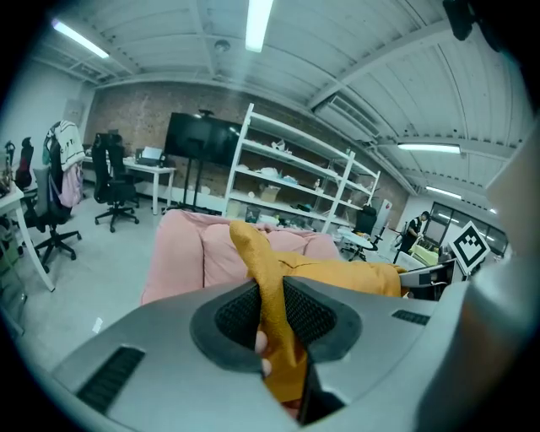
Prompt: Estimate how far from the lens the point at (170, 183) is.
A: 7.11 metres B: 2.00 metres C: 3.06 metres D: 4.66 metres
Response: B

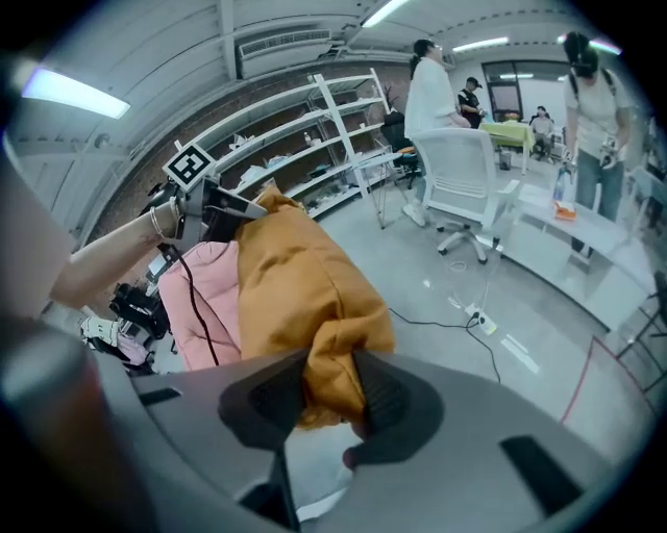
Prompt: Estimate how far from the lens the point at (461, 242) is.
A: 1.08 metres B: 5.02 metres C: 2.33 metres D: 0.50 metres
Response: A

